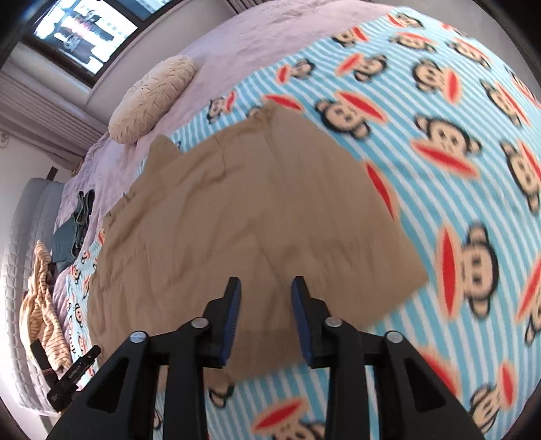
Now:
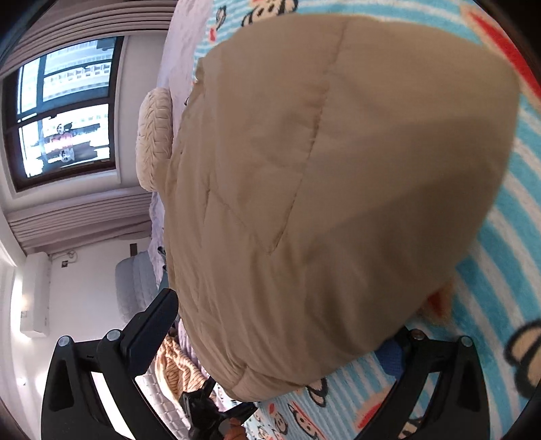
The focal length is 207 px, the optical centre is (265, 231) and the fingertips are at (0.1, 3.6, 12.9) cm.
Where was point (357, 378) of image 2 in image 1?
[265, 385]
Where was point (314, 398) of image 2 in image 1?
[213, 400]
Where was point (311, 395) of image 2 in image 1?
[212, 397]
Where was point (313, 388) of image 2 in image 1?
[216, 391]
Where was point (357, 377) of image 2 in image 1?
[266, 384]
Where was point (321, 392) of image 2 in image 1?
[224, 394]
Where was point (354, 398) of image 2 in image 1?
[258, 402]
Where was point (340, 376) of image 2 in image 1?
[250, 382]
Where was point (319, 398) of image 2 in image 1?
[219, 400]
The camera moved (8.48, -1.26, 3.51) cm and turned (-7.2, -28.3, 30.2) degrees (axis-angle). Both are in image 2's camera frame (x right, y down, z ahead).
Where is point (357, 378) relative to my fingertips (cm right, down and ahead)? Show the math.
Match in image 1: (265, 385)
Lens distortion: significant, but it mostly cancels in the depth
Corrected for the turn = (265, 385) rotated by (7.2, 28.3, -30.2) degrees = (455, 326)
Parallax in x = 455 - 357 = 98 px
Pixels from centre = 455 - 265 = 190 px
Depth = (focal length * move right - pixels from centre * move ahead) / parallax = (207 * 8.48 - 190 * 3.51) / 98 = (1755.36 - 666.9) / 98 = 1088.46 / 98 = 11.1 cm
Right of the camera ≈ 6.7 cm
Down from the camera ≈ 10.7 cm
Offset = (right, down, depth) - fingertips = (6.7, 10.7, 11.1) - (0.1, 3.6, 12.9) = (6.6, 7.1, -1.8) cm
Would closing now pinch that exact spot? no
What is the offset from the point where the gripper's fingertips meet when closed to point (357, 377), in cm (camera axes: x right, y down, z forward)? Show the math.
Match in image 1: (266, 384)
Lens distortion: significant, but it mostly cancels in the depth
Corrected for the turn = (266, 384) rotated by (7.2, 28.3, -30.2) degrees = (456, 325)
Parallax in x = 456 - 357 = 99 px
Pixels from centre = 456 - 265 = 191 px
Depth = (focal length * move right - pixels from centre * move ahead) / parallax = (207 * 8.48 - 191 * 3.51) / 99 = (1755.36 - 670.41) / 99 = 1084.95 / 99 = 11.0 cm
Right of the camera ≈ 6.6 cm
Down from the camera ≈ 10.5 cm
Offset = (right, down, depth) - fingertips = (6.6, 10.5, 11.0) - (0.1, 3.6, 12.9) = (6.5, 6.9, -1.9) cm
Would closing now pinch that exact spot? no
